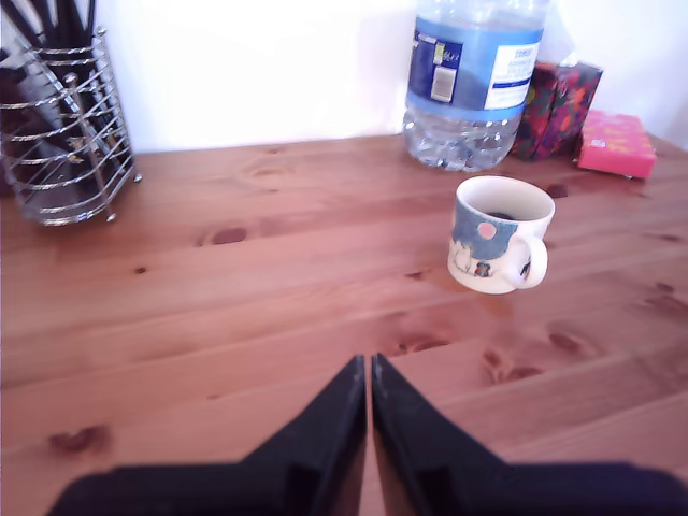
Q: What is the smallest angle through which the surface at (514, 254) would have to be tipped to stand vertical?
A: 3°
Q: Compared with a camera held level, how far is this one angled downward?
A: 36°
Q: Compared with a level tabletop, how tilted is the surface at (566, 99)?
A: 90°
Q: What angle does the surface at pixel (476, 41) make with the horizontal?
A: 89°
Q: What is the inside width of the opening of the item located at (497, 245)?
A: 8 cm
